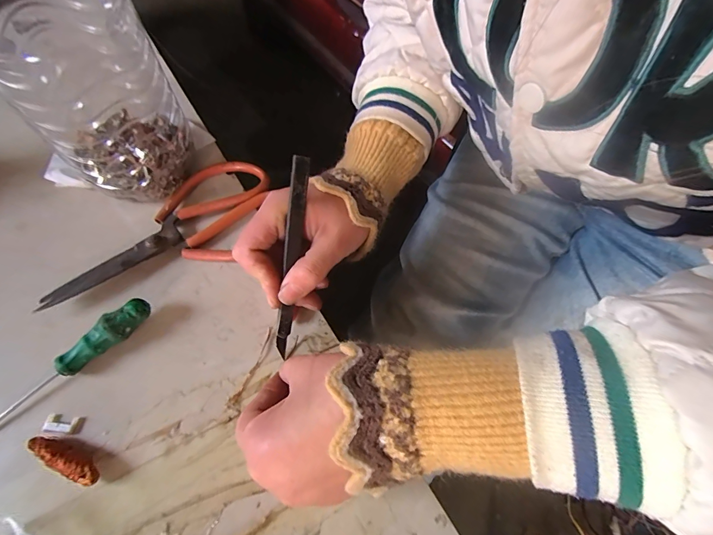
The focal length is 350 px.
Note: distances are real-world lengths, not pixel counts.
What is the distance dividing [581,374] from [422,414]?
0.07m

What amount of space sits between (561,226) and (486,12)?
0.26m

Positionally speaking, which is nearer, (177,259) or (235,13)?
(177,259)

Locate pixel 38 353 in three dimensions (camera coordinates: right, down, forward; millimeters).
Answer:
(-241, 65, 264)

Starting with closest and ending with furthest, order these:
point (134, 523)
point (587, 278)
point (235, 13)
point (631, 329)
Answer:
point (631, 329), point (134, 523), point (587, 278), point (235, 13)

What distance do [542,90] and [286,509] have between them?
28.0 centimetres

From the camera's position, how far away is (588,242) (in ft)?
1.23

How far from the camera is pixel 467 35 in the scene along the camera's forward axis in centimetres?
21.1

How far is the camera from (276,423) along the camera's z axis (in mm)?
176

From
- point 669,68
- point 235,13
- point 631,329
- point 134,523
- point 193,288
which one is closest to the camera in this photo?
point 669,68

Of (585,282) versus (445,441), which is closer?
(445,441)

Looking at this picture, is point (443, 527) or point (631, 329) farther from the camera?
point (443, 527)

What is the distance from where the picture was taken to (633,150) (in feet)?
0.48

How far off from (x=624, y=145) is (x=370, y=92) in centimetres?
22.2

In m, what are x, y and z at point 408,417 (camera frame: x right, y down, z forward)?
(0.022, 0.064, 0.148)

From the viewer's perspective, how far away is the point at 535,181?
22.3cm

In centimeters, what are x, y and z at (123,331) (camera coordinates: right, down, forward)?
(-16.9, 4.7, 25.2)

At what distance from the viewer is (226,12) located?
1204mm

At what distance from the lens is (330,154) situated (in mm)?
1082

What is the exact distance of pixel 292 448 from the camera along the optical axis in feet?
0.55

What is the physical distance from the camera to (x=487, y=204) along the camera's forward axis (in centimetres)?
37.9

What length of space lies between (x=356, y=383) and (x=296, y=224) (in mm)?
124

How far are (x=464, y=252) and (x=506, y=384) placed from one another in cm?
23.8
